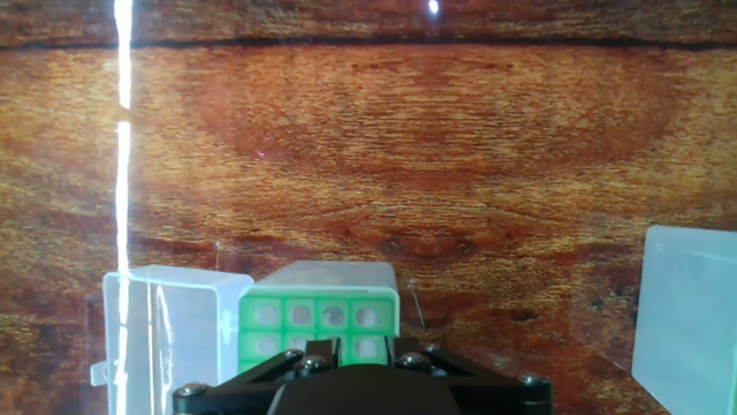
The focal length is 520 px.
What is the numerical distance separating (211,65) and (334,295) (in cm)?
23.1

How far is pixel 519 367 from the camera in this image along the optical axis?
40.4 cm

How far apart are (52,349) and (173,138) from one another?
196mm

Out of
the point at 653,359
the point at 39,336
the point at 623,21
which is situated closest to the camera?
the point at 653,359

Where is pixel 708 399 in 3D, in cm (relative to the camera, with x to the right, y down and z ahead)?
(19.1, 11.2, 29.5)

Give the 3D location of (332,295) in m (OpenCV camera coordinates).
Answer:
(-0.021, 0.049, 0.275)

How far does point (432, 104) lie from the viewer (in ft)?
1.317

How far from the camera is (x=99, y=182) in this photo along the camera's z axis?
41.5 centimetres

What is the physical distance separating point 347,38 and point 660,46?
0.776ft

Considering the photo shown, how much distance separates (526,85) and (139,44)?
30.2 centimetres

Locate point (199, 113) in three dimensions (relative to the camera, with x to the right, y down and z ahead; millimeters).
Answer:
(-135, -70, 409)

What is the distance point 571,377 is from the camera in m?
0.403

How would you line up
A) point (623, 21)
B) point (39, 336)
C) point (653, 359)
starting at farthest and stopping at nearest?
point (39, 336)
point (623, 21)
point (653, 359)

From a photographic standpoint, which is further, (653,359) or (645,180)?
(645,180)

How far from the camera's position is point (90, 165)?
16.32 inches

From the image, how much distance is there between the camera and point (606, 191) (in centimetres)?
39.7

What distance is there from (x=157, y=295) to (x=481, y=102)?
0.277 metres

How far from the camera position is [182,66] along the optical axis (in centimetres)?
40.9

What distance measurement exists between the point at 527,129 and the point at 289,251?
8.17 inches

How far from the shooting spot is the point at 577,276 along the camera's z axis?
1.313 feet

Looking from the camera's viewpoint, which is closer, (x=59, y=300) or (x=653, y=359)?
(x=653, y=359)

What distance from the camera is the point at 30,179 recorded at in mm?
417

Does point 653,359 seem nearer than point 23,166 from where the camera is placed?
Yes
